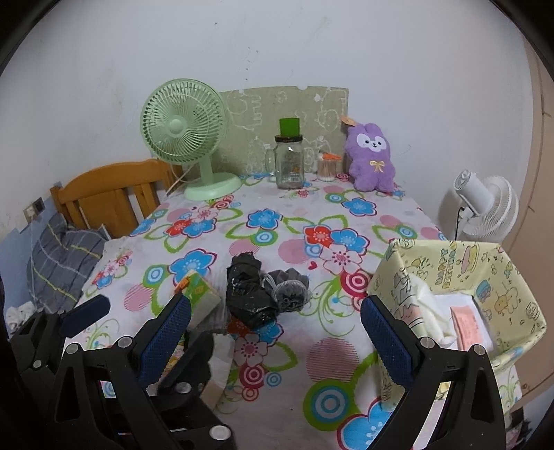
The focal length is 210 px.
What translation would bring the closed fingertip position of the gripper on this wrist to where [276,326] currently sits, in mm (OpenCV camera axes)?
(0, 68, 107)

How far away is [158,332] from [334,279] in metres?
0.25

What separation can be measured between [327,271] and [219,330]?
0.17 meters

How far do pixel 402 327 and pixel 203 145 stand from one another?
1.603 feet

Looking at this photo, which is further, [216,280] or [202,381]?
[216,280]

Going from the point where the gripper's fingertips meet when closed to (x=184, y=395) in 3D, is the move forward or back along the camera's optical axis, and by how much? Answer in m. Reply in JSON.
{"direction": "back", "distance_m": 0.066}

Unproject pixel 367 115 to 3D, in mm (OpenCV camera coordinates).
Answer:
(285, -376, 536)

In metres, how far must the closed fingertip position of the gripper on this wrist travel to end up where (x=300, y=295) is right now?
0.11

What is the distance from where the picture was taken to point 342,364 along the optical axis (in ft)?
0.62

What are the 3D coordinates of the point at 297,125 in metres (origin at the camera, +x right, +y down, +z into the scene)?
(0.054, -0.275, 0.472)

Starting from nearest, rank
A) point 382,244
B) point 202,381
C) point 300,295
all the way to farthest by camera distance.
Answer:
1. point 202,381
2. point 300,295
3. point 382,244

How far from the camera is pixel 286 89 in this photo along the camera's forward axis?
51.7cm

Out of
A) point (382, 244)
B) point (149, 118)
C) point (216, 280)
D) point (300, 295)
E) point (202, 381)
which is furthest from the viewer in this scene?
point (149, 118)

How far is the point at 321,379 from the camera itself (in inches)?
6.99

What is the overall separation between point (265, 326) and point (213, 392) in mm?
102

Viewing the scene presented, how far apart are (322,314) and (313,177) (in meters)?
0.47

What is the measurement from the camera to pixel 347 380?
0.567 feet

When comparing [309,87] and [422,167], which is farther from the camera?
[422,167]

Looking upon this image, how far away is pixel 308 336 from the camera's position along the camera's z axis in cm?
22.2

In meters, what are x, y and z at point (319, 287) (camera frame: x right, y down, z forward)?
(0.061, 0.068, 0.282)

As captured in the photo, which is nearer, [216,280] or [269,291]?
[269,291]

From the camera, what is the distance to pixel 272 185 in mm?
589

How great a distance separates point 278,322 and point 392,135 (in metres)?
0.65

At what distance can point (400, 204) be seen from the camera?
46.4 centimetres

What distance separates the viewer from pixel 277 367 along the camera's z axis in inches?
7.63

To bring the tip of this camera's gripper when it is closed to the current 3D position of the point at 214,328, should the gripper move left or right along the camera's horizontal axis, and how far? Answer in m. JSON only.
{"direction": "left", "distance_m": 0.068}

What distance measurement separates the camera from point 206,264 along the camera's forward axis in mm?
330
